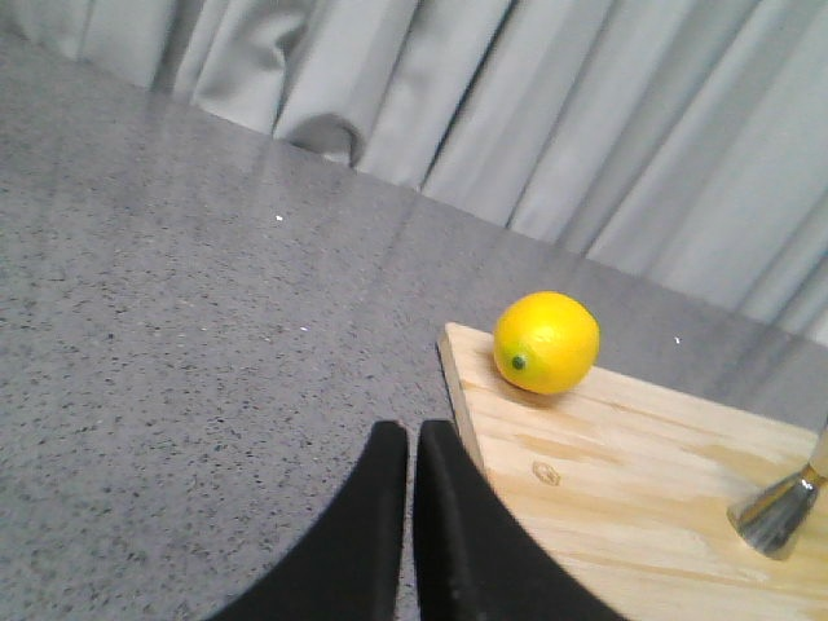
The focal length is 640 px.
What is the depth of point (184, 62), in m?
0.666
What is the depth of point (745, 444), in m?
0.501
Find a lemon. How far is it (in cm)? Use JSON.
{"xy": [547, 337], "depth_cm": 39.3}
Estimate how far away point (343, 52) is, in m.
0.662
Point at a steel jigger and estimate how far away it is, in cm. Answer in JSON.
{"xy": [769, 518], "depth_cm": 38.3}
